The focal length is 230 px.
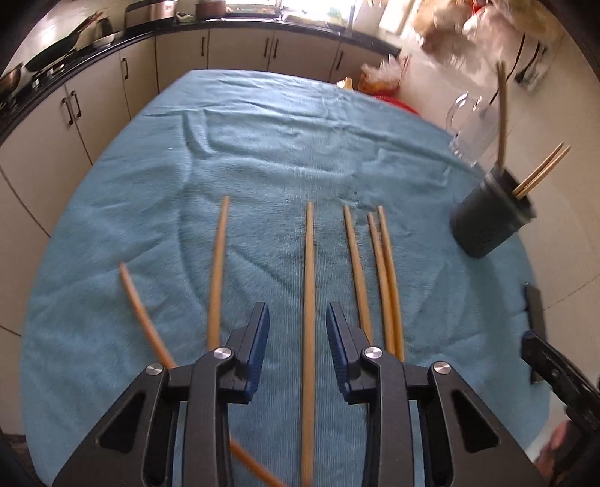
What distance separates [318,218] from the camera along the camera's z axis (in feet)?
0.66

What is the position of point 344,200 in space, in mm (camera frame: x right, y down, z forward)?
(46, -48, 219)

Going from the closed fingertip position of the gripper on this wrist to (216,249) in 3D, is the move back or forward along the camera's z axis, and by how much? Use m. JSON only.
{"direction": "forward", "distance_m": 0.031}

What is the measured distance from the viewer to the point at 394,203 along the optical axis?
237 millimetres

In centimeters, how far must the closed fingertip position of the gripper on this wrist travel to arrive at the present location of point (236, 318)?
4.3

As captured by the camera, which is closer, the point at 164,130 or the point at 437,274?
the point at 437,274

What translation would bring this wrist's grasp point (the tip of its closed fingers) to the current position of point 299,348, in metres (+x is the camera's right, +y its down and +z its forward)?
(0.001, 0.030, 0.011)

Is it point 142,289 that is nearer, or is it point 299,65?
point 142,289

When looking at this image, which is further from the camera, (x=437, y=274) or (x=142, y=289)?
(x=437, y=274)

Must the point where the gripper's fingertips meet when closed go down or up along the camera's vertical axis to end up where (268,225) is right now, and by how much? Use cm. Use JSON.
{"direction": "up", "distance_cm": 5.5}

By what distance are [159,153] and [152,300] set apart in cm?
16.4

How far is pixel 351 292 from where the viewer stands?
0.17 meters

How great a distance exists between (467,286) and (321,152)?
0.753 ft

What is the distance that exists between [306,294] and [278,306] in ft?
0.07

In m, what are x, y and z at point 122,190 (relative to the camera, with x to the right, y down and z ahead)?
(-0.169, -0.057, 0.169)

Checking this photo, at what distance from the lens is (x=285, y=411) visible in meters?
0.12

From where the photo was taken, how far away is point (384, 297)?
171 millimetres

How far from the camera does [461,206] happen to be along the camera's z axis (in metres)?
0.23

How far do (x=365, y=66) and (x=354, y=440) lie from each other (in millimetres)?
1371

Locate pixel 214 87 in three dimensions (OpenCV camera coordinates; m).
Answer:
(-0.145, -0.281, 0.306)

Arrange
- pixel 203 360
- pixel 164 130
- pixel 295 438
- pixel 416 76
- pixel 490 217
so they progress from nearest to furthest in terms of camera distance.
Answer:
1. pixel 203 360
2. pixel 295 438
3. pixel 490 217
4. pixel 164 130
5. pixel 416 76

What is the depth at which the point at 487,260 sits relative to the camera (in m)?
0.24

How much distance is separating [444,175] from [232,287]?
35.6cm

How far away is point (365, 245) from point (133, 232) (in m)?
0.20

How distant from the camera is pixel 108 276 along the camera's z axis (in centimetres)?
13.0

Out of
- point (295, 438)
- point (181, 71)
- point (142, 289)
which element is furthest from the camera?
point (181, 71)

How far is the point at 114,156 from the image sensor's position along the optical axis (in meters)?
0.19
